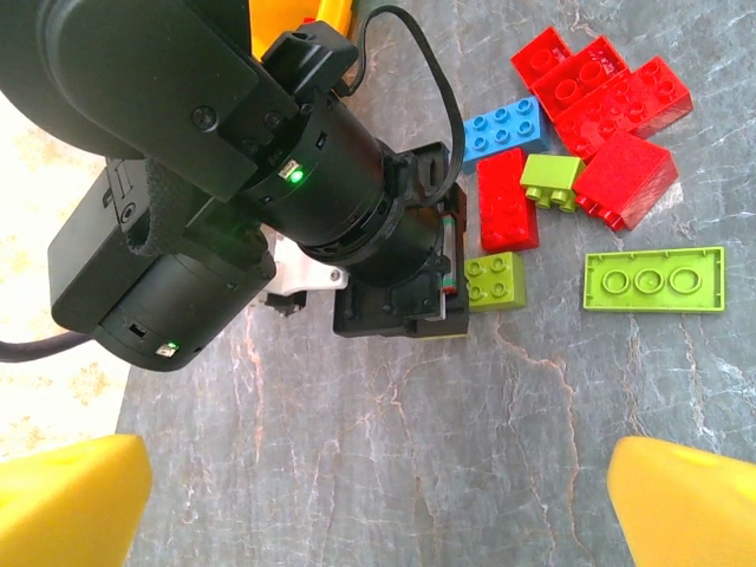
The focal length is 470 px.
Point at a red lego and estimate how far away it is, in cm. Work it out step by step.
Location: (631, 171)
Edge pixels: (594, 157), (655, 201)
Span in pixels = sqrt((655 - 594)**2 + (201 - 157)**2) = 75 px
Real span ~ 4.1 cm
Distance = focal length * real span / span in pixels = 470 * 4.1 / 75 = 25.7 cm
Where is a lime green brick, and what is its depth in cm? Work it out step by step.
Location: (494, 277)
Edge pixels: (493, 255), (500, 308)
Span in pixels = sqrt((500 - 493)**2 + (308 - 255)**2) = 53 px
Real span ~ 3.3 cm
Distance = focal length * real span / span in pixels = 470 * 3.3 / 53 = 29.3 cm
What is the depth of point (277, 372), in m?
0.436
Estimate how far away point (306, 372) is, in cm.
41.1
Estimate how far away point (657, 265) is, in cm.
24.4
